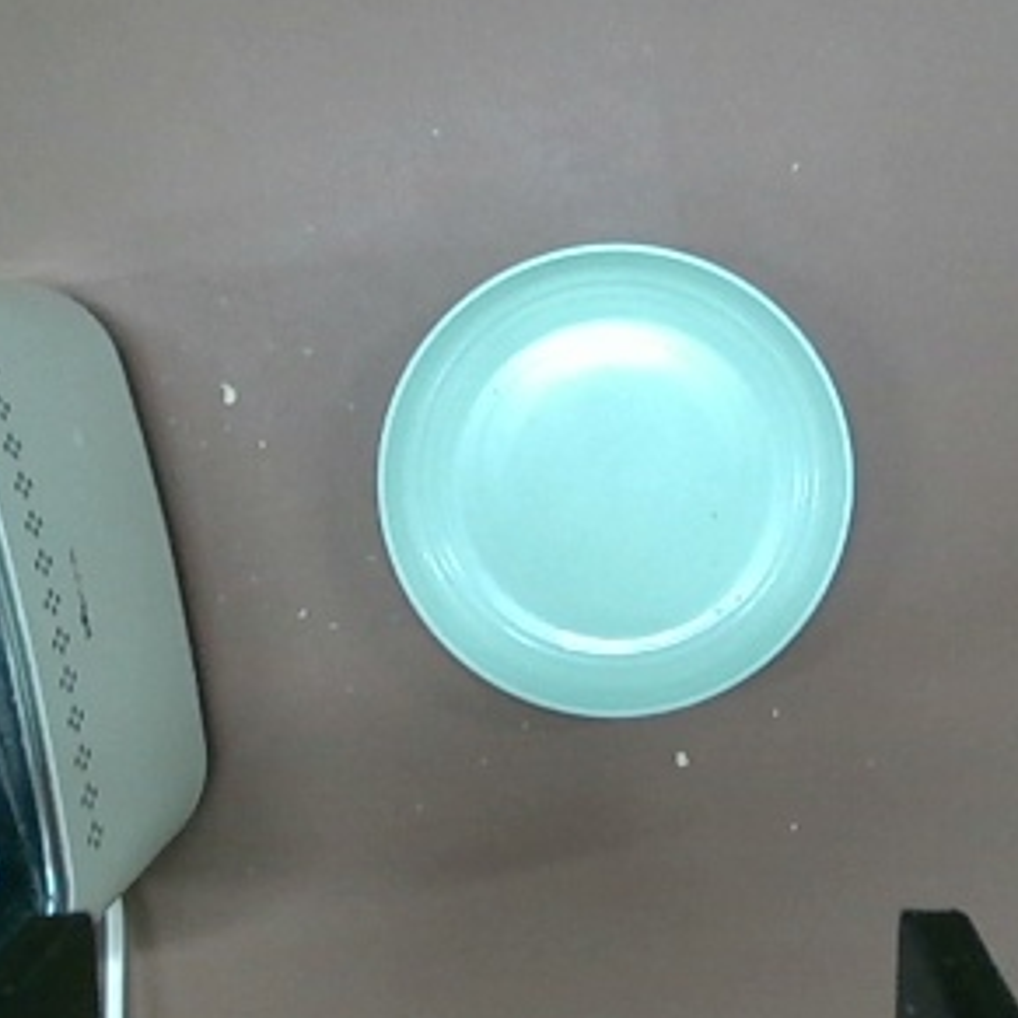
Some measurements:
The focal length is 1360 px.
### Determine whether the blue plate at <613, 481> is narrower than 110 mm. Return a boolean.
False

